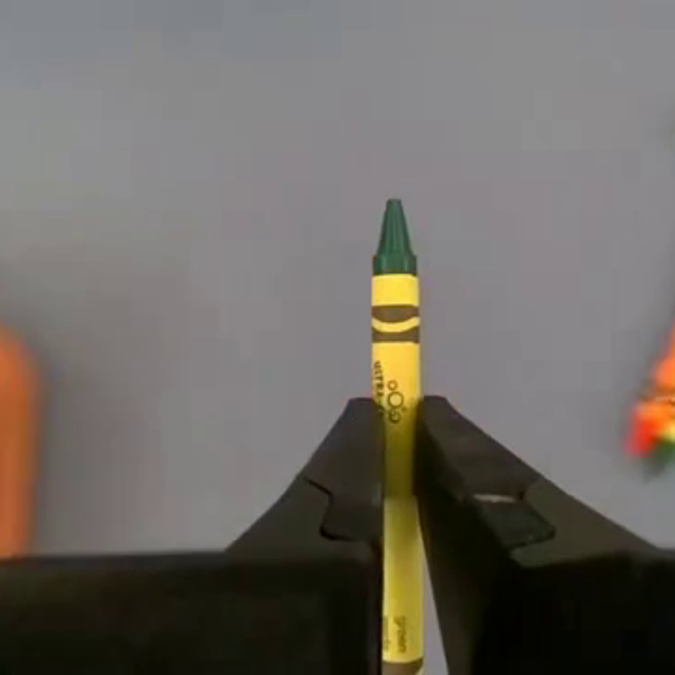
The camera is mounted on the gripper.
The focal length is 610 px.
<question>Estimate the straight-line distance from the gripper tips to the green crayon located at (392, 377).</question>
<answer>About 0.013 meters</answer>
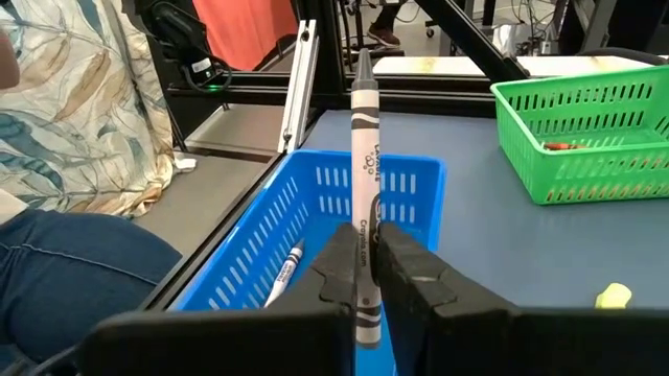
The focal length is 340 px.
<question>Estimate the straight-line distance from the gripper tips to the grey crayon located at (364, 179).</question>
<answer>About 0.022 meters</answer>
